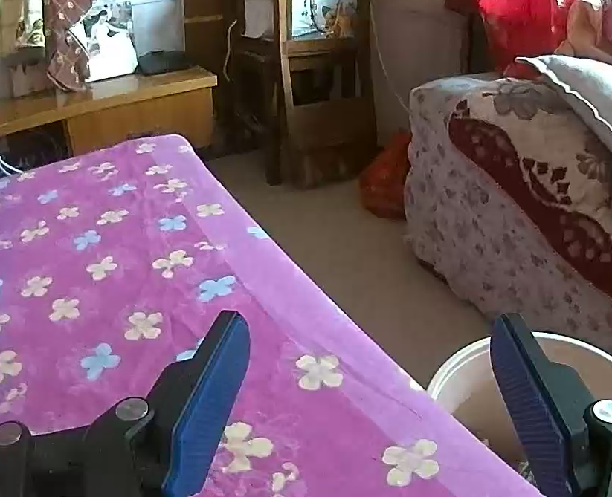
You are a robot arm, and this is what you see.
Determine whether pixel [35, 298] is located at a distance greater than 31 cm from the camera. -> yes
